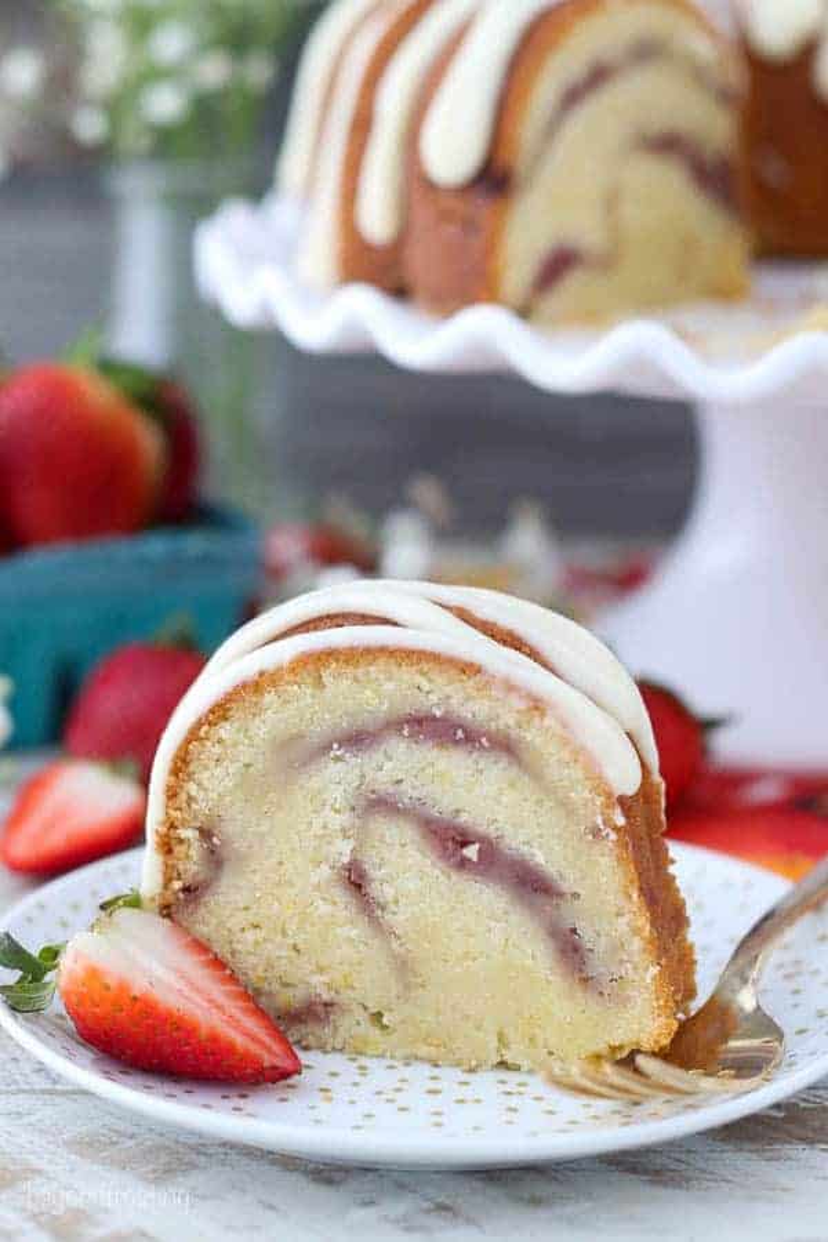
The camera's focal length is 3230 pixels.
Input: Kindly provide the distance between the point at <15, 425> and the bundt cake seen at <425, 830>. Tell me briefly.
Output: About 264 mm.
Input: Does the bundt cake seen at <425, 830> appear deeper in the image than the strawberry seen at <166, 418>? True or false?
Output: false
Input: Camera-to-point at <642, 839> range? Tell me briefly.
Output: 579 mm.
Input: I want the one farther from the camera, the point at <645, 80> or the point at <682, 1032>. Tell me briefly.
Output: The point at <645, 80>, I'd say.
